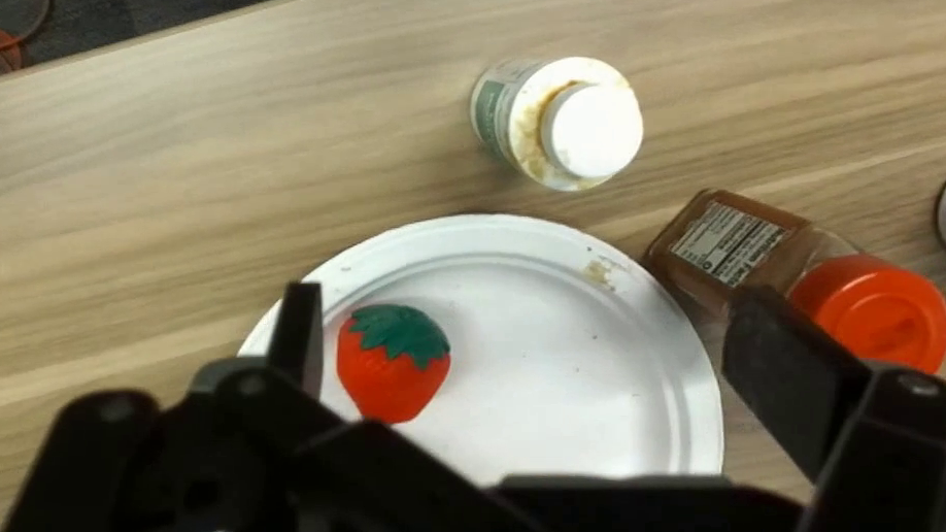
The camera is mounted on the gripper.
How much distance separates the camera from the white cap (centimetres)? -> 21.4 centimetres
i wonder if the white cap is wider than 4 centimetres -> no
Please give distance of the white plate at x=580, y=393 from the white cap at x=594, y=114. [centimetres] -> 16.2 centimetres
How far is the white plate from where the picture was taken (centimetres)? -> 33.2 centimetres
